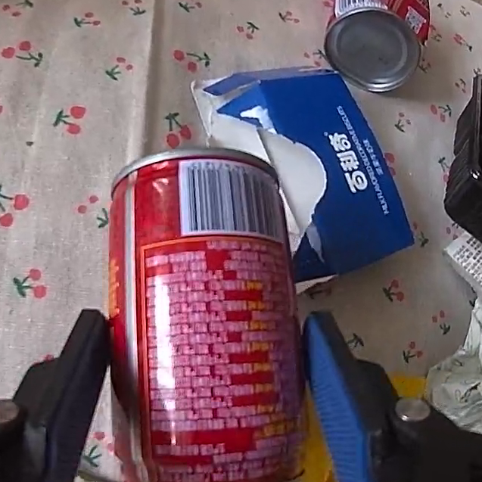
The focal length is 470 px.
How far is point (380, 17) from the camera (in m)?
0.207
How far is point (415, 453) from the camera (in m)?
0.064
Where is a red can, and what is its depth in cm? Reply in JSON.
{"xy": [204, 325], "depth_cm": 9.8}
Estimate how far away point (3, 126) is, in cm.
17.2
